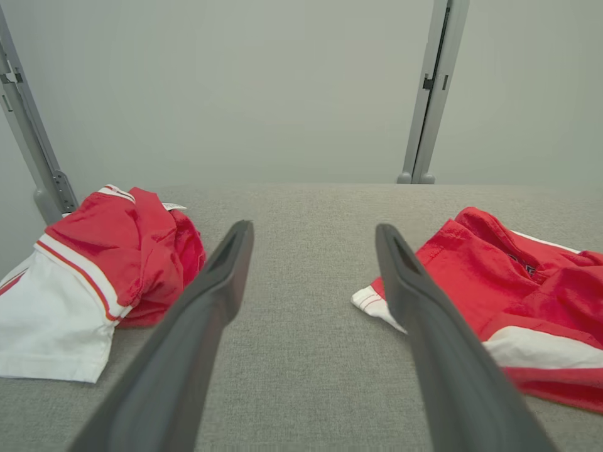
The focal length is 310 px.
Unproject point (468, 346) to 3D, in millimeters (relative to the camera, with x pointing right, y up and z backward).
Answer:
(35, -25, -64)

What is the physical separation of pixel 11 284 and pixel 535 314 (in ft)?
1.55

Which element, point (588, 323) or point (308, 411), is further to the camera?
point (588, 323)

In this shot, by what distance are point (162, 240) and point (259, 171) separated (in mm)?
585

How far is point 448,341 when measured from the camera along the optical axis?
6.6 centimetres

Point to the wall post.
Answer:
(15, 113)

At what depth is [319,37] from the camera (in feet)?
2.21

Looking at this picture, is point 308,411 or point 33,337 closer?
point 308,411

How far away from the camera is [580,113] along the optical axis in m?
0.76

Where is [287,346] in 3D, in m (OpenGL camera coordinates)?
(-0.011, -0.097, -0.251)

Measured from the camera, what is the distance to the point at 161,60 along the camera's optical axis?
692 millimetres

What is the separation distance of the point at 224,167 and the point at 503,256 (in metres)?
0.71

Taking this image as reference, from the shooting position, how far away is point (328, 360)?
24.2cm

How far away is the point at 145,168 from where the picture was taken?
0.84 meters

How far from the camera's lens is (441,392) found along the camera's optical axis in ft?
0.20

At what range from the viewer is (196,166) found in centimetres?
83.9

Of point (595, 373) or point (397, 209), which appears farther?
point (397, 209)

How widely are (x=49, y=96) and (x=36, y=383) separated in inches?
31.09
